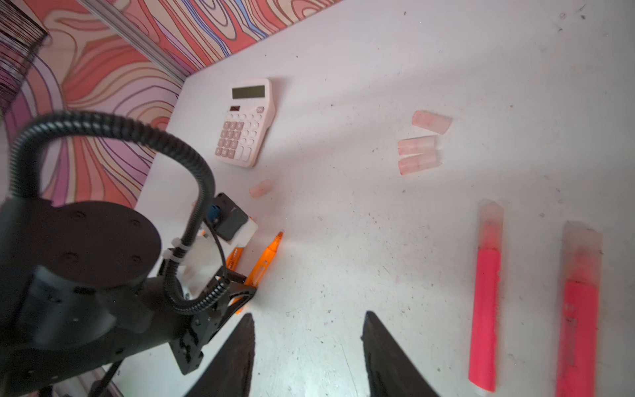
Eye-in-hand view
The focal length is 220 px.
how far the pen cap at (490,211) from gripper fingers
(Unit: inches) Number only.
7.7

